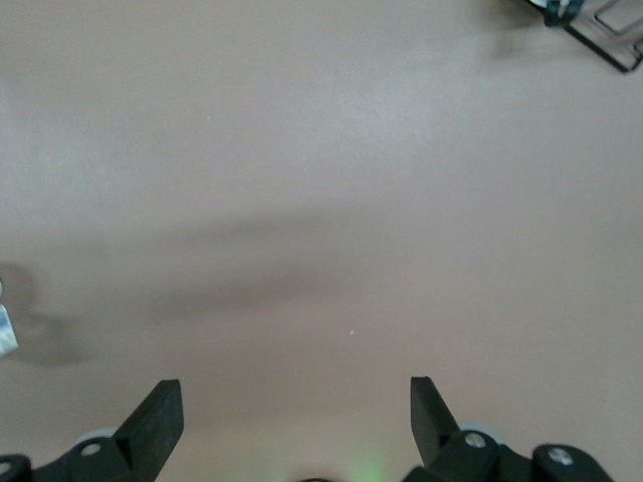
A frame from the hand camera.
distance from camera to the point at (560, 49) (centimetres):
53.2
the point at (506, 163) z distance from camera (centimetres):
56.8
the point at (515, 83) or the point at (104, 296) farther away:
point at (104, 296)
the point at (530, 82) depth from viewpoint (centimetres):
54.2
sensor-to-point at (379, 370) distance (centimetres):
64.6
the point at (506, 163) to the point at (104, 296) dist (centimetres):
65.9
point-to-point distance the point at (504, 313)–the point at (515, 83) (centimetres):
34.7
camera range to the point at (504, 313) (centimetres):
62.0
